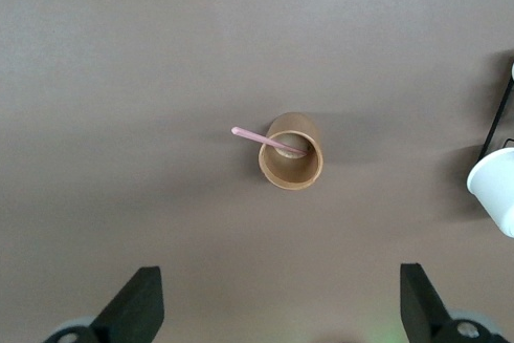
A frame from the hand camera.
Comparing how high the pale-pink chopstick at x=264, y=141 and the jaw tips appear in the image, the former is higher.
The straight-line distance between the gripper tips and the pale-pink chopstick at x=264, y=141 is 386 mm.
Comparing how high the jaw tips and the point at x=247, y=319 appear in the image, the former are higher.
